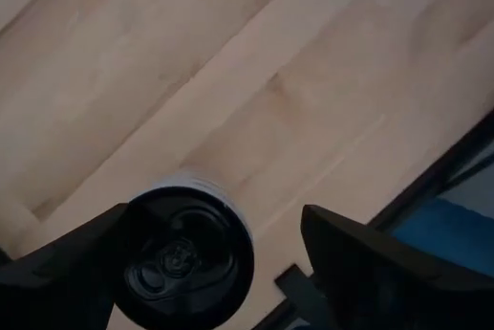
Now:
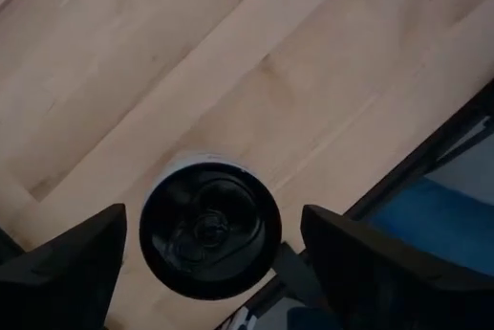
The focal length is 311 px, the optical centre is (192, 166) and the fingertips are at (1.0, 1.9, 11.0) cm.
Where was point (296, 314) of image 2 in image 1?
out of view
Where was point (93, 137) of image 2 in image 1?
[97, 156]
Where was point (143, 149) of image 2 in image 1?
[148, 169]
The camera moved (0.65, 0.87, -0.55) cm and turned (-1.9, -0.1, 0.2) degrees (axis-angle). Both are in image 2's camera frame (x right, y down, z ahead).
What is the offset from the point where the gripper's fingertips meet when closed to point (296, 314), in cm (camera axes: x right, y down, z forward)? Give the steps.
Match in image 1: out of view, so can't triangulate
Depth by eye ~ 29.6 cm
Right of the camera ~ 10.1 cm
Down from the camera ~ 14.2 cm
From the fingertips = (right, down, depth) - fingertips = (10.1, 14.2, 29.6) - (1.0, 1.9, 11.0) = (9.1, 12.3, 18.6) cm
Between the fingers? no
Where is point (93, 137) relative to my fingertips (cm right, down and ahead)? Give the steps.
Match in image 1: (97, 156)
Lens distortion: small
With the camera's turn undone = (97, 156) rotated by (1.9, 0.1, -0.2) degrees = (97, 146)
Parallax in y = 146 - 137 = 9 px, too small to triangulate
Depth by eye ~ 26.9 cm
Right of the camera = (x - centre x) * depth / focal length = (93 - 192) * 26.9 / 311 = -8.6 cm
Down from the camera = (y - centre y) * depth / focal length = (137 - 166) * 26.9 / 311 = -2.5 cm
From the fingertips = (right, down, depth) - fingertips = (-8.6, -2.5, 26.9) - (1.0, 1.9, 11.0) = (-9.6, -4.4, 15.9) cm
Between the fingers? no
